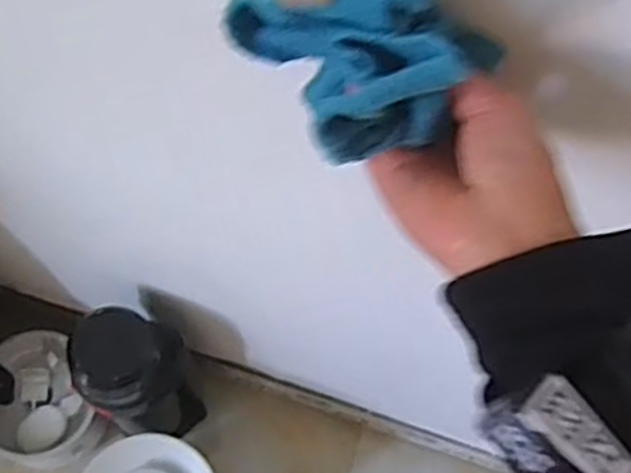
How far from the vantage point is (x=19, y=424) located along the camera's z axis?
120.1 centimetres

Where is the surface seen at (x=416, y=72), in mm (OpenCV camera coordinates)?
(36, -58, 297)

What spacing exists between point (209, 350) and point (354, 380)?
0.793 ft

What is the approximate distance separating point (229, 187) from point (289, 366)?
268 millimetres

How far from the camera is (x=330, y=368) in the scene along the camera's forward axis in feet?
3.393

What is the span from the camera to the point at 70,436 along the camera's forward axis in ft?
3.987

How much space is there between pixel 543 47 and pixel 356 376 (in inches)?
27.49

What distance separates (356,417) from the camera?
1.262 m

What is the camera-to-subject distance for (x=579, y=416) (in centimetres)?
26.7

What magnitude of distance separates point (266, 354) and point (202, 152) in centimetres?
29.2

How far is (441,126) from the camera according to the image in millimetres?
363

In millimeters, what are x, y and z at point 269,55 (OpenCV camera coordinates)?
(-20, -80, 372)

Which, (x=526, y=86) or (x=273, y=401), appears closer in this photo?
(x=526, y=86)

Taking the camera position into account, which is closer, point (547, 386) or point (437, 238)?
point (547, 386)

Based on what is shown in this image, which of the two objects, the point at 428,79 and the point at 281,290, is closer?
the point at 428,79

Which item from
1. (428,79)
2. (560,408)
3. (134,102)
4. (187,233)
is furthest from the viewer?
(187,233)

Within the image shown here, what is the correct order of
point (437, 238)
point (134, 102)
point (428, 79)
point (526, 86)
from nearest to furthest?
point (428, 79)
point (437, 238)
point (526, 86)
point (134, 102)

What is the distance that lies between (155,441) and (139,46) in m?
0.491

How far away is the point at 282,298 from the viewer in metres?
0.989

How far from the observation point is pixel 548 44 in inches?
15.06

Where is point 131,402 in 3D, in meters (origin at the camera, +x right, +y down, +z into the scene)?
(-0.221, 0.200, 1.005)

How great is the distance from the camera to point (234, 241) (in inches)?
37.32
